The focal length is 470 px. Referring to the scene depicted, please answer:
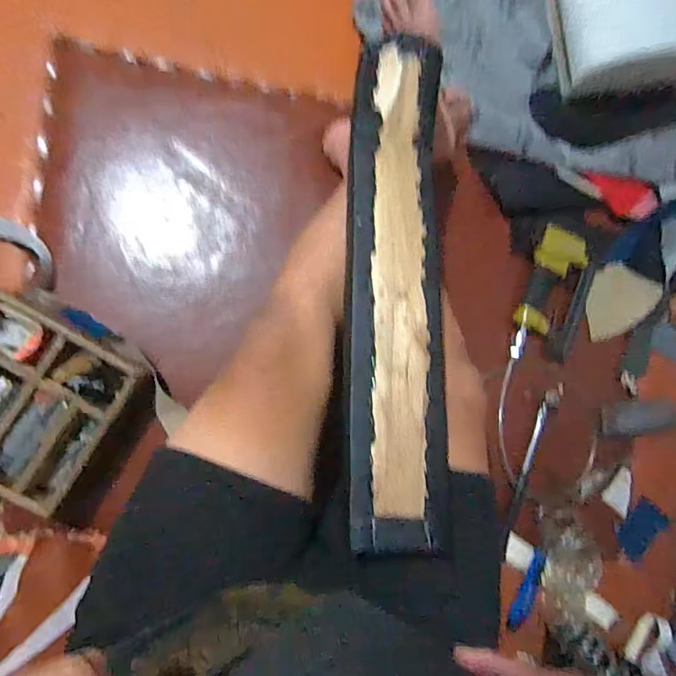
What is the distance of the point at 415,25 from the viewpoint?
634mm

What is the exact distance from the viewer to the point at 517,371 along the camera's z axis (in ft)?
2.51

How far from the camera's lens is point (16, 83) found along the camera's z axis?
0.75 m

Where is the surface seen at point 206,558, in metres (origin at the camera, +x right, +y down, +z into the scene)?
(-0.126, 0.212, 0.446)

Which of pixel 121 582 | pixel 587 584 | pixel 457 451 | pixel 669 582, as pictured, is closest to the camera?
pixel 121 582

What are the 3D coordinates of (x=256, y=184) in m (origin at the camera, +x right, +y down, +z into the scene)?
(-0.131, -0.244, 0.759)

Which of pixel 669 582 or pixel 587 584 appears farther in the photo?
pixel 669 582

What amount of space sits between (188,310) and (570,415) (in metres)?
0.65

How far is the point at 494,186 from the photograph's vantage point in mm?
811

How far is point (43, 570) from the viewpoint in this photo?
2.127ft

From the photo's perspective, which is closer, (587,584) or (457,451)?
(457,451)

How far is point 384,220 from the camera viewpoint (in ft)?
1.81

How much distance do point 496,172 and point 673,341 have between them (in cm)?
43.0

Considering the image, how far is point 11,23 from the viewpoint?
29.26 inches

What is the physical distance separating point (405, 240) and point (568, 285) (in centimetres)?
38.4

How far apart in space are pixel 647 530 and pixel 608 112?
731mm

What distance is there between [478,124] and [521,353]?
390 mm

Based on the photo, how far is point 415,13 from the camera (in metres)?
0.63

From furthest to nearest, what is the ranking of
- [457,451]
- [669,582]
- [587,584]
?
[669,582]
[587,584]
[457,451]

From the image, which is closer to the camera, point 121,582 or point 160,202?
point 121,582

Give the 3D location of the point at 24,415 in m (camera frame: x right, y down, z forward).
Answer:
(-0.410, 0.103, 0.616)

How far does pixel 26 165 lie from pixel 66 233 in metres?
0.13

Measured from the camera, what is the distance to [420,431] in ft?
1.60
